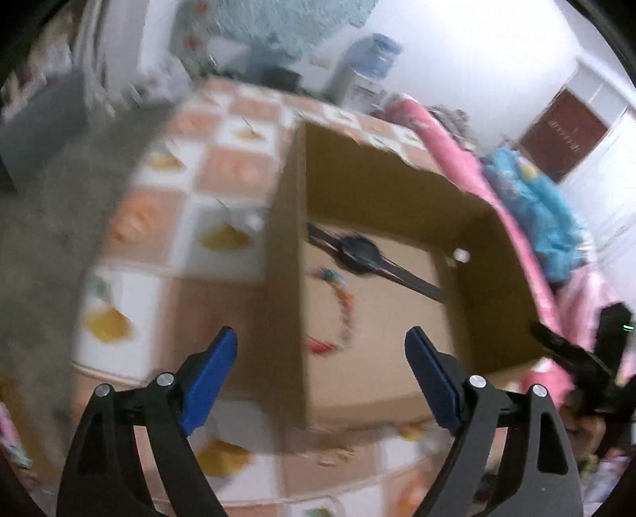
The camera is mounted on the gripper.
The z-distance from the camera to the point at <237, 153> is 29.9 cm.
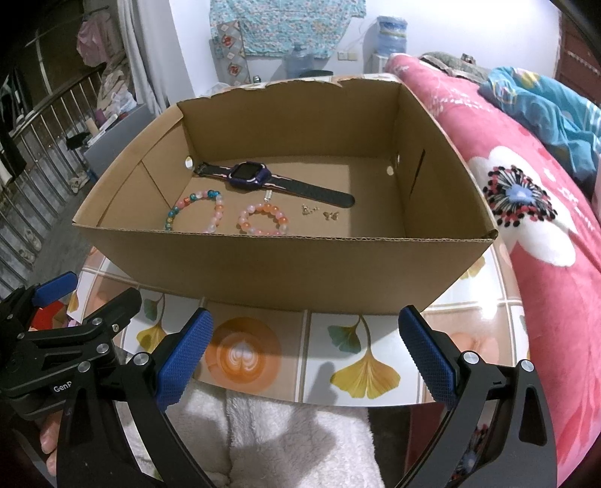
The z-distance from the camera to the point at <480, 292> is 16.8 cm.
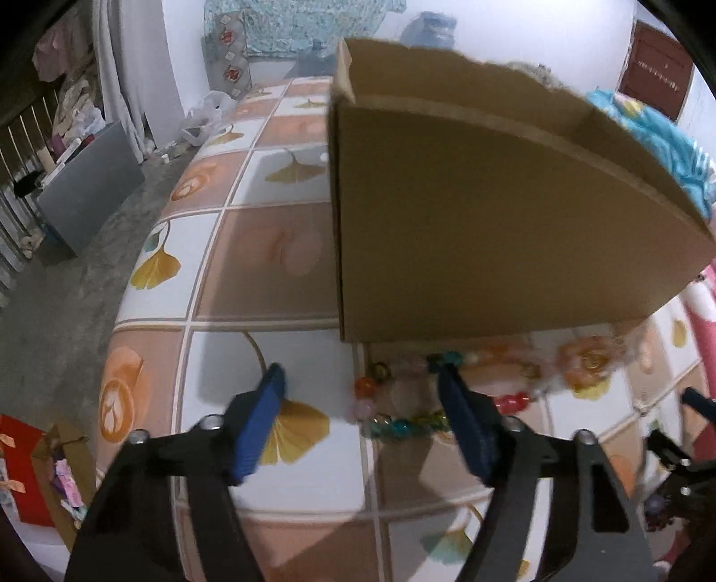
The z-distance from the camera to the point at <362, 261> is 8.2 cm.
